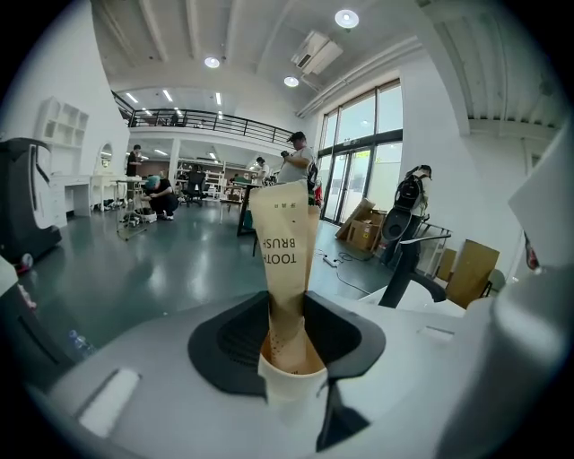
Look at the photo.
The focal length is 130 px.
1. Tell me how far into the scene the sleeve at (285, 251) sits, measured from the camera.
Roughly 0.3 ft
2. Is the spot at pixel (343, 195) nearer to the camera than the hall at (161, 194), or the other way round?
The hall at (161, 194)
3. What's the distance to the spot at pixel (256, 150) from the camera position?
Roughly 16.9 ft
